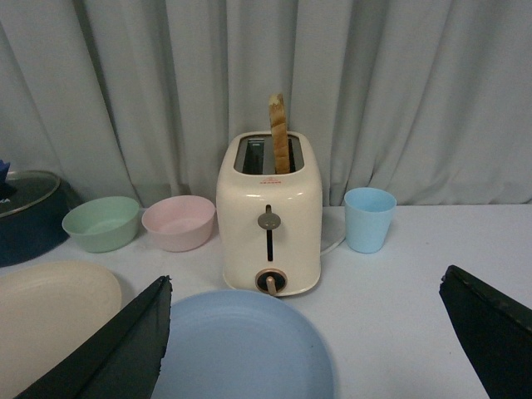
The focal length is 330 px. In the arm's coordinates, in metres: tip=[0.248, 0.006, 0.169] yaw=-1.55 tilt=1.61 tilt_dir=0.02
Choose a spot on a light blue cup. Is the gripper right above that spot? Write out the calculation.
Light blue cup: at (361, 226)
Where the gripper would land: below the image
Gap right in the image ≈ 0.123 m
Gap up in the image ≈ 0.334 m
Image right, in the arm's axes = (cos(yaw), sin(yaw)) = (cos(-1.55), sin(-1.55)) = (0.021, -1.000)
Image up, in the arm's axes = (-sin(yaw), cos(yaw)) = (1.000, 0.021)
Move = gap right × image right + gap up × image up = 0.123 × (0.021, -1.000) + 0.334 × (1.000, 0.021) = (0.337, -0.116) m
New position = tip + move = (0.248, 0.006) + (0.337, -0.116) = (0.585, -0.110) m
Distance to move = √(0.337² + (-0.116)²) = 0.356 m
Lined up (within 0.02 m)? 0.356 ≥ 0.02, so no
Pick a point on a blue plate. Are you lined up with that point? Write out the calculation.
Blue plate: at (241, 344)
Where the gripper would land: below the image
Gap right in the image ≈ -0.044 m
Gap up in the image ≈ 0.176 m
Image right, in the arm's axes = (cos(yaw), sin(yaw)) = (cos(-1.55), sin(-1.55)) = (0.021, -1.000)
Image up, in the arm's axes = (-sin(yaw), cos(yaw)) = (1.000, 0.021)
Move = gap right × image right + gap up × image up = -0.044 × (0.021, -1.000) + 0.176 × (1.000, 0.021) = (0.175, 0.048) m
New position = tip + move = (0.248, 0.006) + (0.175, 0.048) = (0.423, 0.054) m
Distance to move = √(0.175² + 0.048²) = 0.181 m
Lined up (within 0.02 m)? 0.181 ≥ 0.02, so no
